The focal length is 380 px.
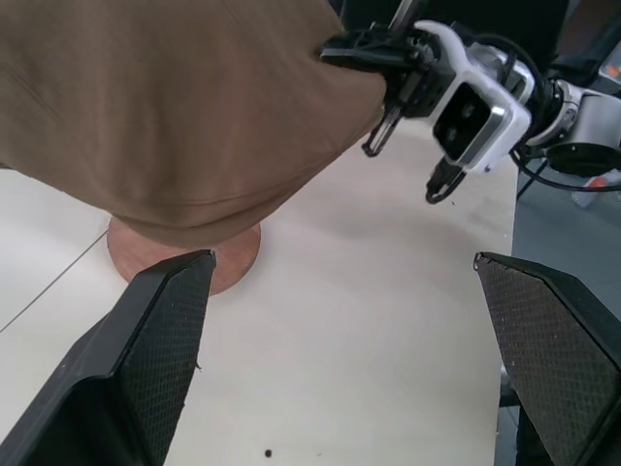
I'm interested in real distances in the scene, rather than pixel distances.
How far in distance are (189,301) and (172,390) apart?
1.9 centimetres

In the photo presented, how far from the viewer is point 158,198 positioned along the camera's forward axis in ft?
0.542

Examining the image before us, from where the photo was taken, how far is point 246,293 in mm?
343

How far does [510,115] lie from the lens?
0.210 meters

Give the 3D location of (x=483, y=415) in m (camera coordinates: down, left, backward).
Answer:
(0.149, -0.143, -0.314)

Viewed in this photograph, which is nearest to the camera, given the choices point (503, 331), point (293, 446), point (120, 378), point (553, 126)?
point (120, 378)

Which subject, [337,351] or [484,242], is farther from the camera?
[484,242]

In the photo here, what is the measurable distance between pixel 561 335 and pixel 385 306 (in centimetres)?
29.7

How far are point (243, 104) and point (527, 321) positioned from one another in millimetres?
133

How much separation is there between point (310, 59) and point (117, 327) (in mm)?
171

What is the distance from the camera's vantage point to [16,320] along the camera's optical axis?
29.1 cm

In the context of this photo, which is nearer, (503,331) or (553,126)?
(503,331)

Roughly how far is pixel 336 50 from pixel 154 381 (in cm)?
21.3

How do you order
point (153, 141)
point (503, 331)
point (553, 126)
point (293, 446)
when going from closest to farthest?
point (503, 331) < point (153, 141) < point (293, 446) < point (553, 126)

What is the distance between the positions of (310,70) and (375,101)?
0.043 m

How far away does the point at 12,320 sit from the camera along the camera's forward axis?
291 mm

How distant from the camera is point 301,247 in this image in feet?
1.264

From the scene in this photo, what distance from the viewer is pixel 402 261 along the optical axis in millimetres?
397

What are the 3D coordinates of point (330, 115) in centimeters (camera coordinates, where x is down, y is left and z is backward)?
(-5.8, -0.9, -18.4)

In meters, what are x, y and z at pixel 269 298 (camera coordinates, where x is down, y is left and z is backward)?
(0.057, 0.037, -0.344)

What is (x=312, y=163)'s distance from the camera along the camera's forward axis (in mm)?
182

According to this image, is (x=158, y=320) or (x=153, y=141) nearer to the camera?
(x=158, y=320)

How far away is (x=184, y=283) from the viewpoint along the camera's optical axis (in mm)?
81
